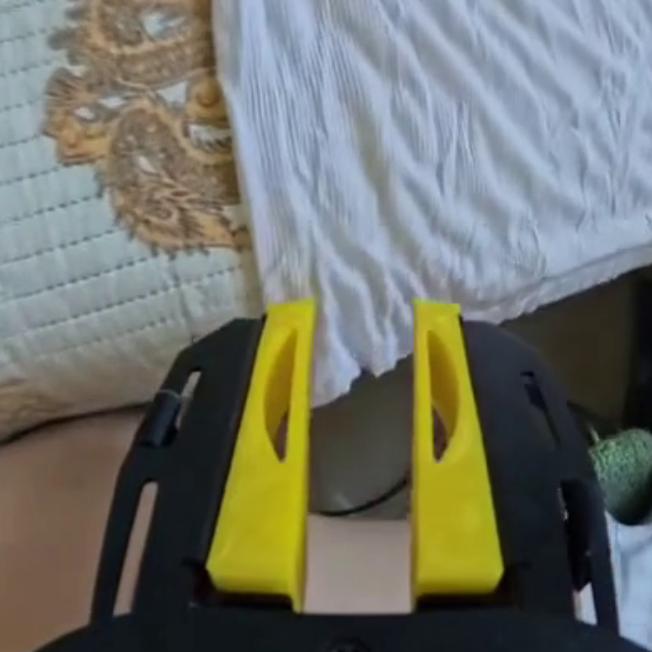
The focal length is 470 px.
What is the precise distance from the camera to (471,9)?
22.7 centimetres

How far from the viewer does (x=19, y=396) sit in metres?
0.202

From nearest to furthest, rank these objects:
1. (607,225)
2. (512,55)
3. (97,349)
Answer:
(97,349) → (512,55) → (607,225)

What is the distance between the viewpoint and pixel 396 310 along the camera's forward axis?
265 mm

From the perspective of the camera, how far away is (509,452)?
7.8 centimetres

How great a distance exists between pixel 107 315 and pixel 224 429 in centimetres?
14.2

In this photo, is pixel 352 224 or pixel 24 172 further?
pixel 352 224

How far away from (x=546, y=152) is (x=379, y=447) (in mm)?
787

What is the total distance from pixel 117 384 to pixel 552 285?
282 millimetres

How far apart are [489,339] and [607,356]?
1292 millimetres

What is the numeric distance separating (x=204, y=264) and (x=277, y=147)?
6.4cm

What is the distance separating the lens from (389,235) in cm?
24.3

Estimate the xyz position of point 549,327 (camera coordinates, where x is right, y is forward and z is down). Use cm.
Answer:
(54.9, 107.3, 0.9)

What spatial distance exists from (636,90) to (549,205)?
135 mm

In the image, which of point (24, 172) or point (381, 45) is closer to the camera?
point (24, 172)

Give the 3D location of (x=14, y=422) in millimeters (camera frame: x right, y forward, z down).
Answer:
(-163, 213, 52)

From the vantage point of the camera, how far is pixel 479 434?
0.082 metres

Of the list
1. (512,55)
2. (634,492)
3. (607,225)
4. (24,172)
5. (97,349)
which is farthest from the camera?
(634,492)

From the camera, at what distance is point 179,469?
0.079 metres

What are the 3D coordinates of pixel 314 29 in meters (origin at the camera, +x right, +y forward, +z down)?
(-0.008, 0.203, -0.146)

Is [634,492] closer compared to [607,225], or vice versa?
[607,225]

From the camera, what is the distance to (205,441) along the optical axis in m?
0.083

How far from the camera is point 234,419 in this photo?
3.43 inches
